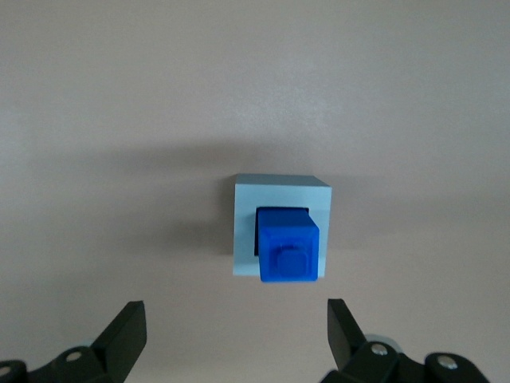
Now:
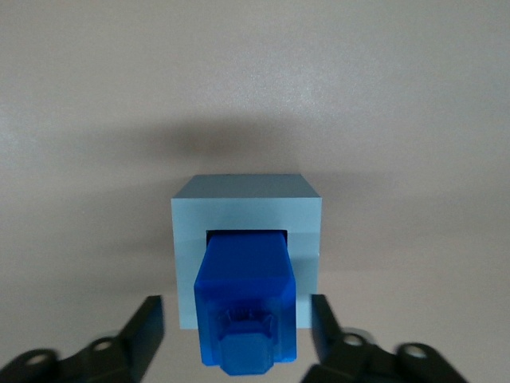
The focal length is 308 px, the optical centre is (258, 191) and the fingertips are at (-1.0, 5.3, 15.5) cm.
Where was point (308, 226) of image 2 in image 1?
[323, 205]
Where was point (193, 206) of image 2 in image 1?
[249, 189]
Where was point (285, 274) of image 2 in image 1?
[314, 226]
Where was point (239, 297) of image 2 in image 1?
[287, 236]
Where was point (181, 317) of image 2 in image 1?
[235, 266]
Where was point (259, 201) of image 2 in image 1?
[292, 188]
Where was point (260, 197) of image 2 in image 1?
[293, 185]
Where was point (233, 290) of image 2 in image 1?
[284, 233]
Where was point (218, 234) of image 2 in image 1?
[264, 209]
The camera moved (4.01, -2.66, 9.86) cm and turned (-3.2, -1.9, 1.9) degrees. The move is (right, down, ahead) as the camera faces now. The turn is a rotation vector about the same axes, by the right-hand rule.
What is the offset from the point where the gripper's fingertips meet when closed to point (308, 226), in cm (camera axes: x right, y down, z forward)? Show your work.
Same point in image 1: (323, 205)
Lens distortion: small
Corrected for the turn = (323, 205) rotated by (3.2, 1.9, -1.9) degrees = (334, 185)
Shift in y = 185 - 226 = -41 px
Pixels from centre = 185 - 191 = -6 px
Depth = (focal length × move down - pixels from centre × move ahead) / shift = (308 × (-2.66) - (-6) × 9.86) / (-41) = (-819.28 - (-59.16)) / (-41) = -760.12 / (-41) = 18.5 cm
Right of the camera = (x - centre x) × depth / focal length = (308 - 258) × 18.5 / 308 = 3.0 cm
Down from the camera = (y - centre y) × depth / focal length = (226 - 191) × 18.5 / 308 = 2.1 cm
Offset = (right, down, depth) - fingertips = (3.0, 2.1, 18.5) - (-1.0, 5.3, 15.5) = (4.0, -3.2, 3.0) cm
If I closed now, would that point be between the fingertips? no
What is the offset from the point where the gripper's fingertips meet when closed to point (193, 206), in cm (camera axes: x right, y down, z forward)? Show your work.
Same point in image 1: (249, 189)
Lens distortion: small
Corrected for the turn = (249, 189) rotated by (3.2, 1.9, -1.9) degrees = (259, 172)
Shift in x = 259 - 193 = 66 px
Pixels from centre = 259 - 258 = 1 px
Depth = (focal length × move right - pixels from centre × move ahead) / shift = (308 × 4.01 - 1 × 9.86) / 66 = (1235.08 - 9.86) / 66 = 1225.22 / 66 = 18.6 cm
Right of the camera = (x - centre x) × depth / focal length = (193 - 258) × 18.6 / 308 = -3.9 cm
Down from the camera = (y - centre y) × depth / focal length = (206 - 191) × 18.6 / 308 = 0.9 cm
Offset = (right, down, depth) - fingertips = (-3.9, 0.9, 18.6) - (-1.0, 5.3, 15.5) = (-2.9, -4.4, 3.1) cm
If I closed now, would that point be between the fingertips? no
